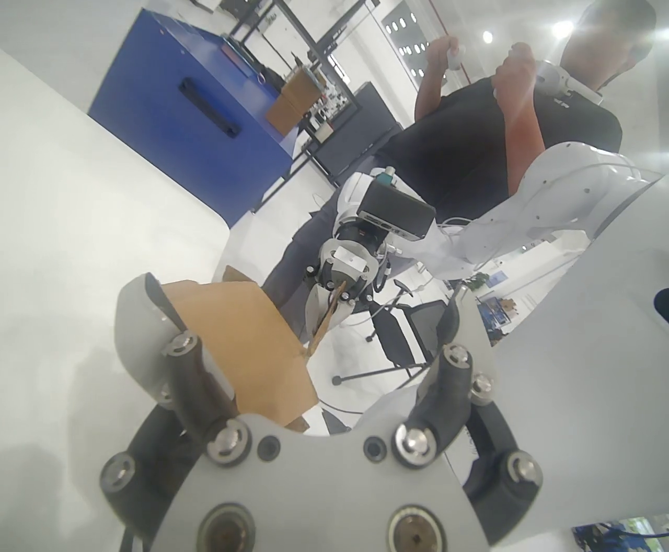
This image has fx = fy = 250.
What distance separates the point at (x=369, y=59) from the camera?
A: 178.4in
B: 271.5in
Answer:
A
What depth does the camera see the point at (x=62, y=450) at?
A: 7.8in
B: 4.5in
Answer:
A
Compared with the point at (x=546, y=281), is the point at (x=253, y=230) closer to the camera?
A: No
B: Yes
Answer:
B
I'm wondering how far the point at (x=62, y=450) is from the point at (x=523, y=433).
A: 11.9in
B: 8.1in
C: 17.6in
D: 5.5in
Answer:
C
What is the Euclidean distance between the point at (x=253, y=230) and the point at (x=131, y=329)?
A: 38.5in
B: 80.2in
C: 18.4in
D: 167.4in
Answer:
B
